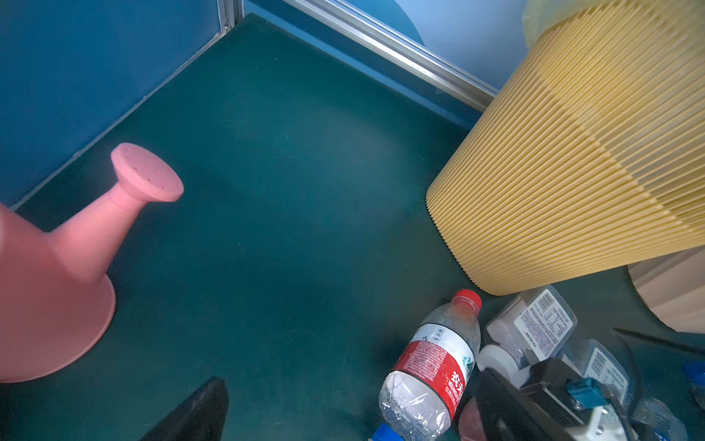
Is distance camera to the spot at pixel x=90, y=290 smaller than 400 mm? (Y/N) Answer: Y
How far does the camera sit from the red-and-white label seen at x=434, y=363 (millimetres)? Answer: It's roughly 220 mm from the lens.
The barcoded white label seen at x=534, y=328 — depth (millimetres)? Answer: The depth is 305 mm.
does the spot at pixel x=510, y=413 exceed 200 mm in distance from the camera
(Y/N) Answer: N
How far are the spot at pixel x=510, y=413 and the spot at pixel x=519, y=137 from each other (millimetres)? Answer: My estimate is 254 mm.
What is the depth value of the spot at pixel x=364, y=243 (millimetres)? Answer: 326 mm or so.
